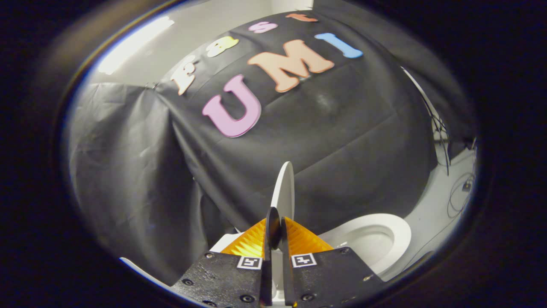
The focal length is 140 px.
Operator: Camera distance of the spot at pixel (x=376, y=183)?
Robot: 48.9 cm
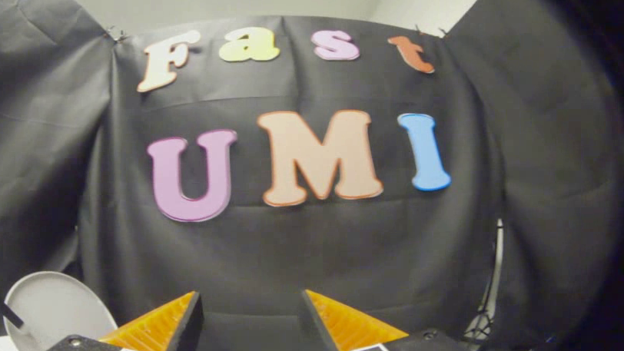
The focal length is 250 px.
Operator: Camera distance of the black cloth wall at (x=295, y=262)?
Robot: 61.9 cm
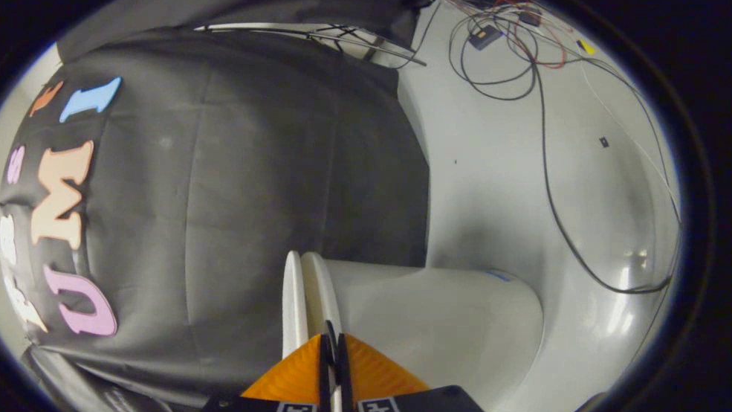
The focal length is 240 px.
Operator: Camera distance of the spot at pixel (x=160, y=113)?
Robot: 38.4 cm
